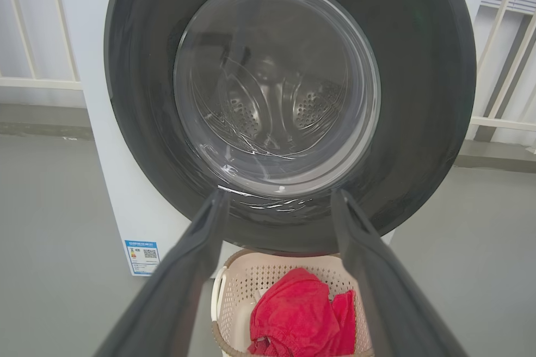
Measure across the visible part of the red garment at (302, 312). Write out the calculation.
Physical span: about 21.5 cm
Endpoints: (252, 312), (354, 312)
Span in the image = 354 - 252 = 102 px
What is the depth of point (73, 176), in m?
1.03
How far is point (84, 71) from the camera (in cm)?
41.2
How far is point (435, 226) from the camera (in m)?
1.00
